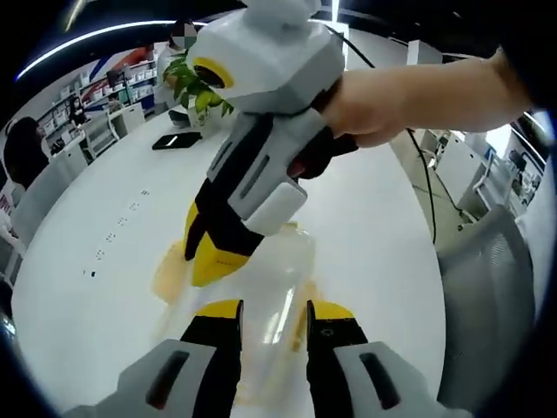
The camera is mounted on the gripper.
Operator: distance camera the point at (193,177)
Tell me briefly.
Robot: The camera is 35.7 centimetres from the point at (193,177).
Operator: need distance the point at (222,109) to the point at (271,96)
Tell me briefly.
Robot: Estimated: 46.3 centimetres.
Operator: If you measured straight from the point at (297,121) to the point at (193,177) with a ruler, what would you get? Tell me briefly.
Robot: Around 33.5 centimetres.
